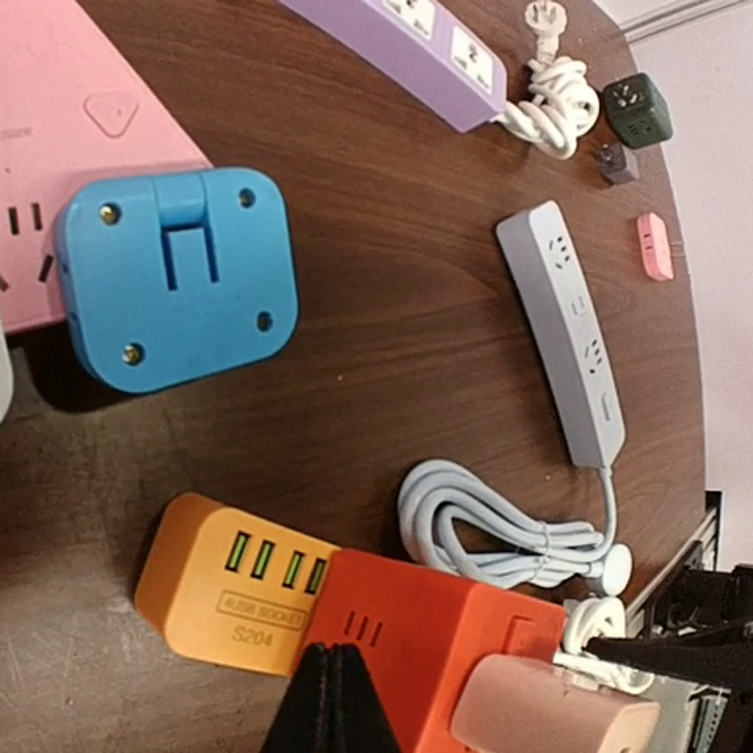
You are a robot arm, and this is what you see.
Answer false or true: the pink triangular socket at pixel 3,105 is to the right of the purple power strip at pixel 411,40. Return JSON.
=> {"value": "false"}
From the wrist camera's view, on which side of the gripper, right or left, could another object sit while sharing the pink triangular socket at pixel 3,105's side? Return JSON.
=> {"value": "left"}
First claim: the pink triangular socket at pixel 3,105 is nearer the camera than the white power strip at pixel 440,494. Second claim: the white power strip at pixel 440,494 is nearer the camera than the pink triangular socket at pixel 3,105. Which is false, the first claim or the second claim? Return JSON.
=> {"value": "the second claim"}
